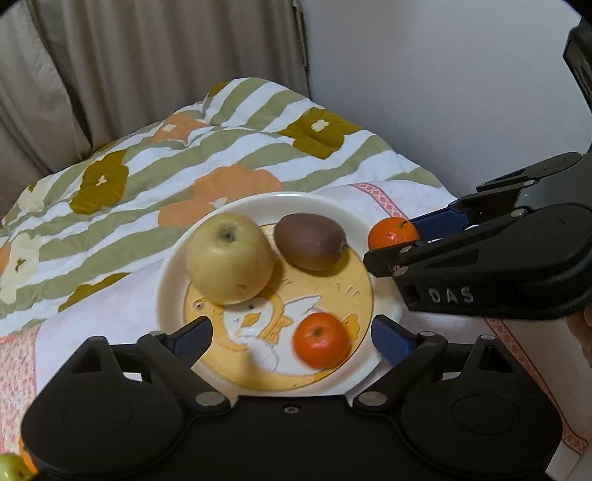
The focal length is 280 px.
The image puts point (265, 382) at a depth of 186 mm.
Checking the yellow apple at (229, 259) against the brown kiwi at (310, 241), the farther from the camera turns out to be the brown kiwi.
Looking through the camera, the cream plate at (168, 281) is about 223 mm away.
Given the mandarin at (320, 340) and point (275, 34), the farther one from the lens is point (275, 34).
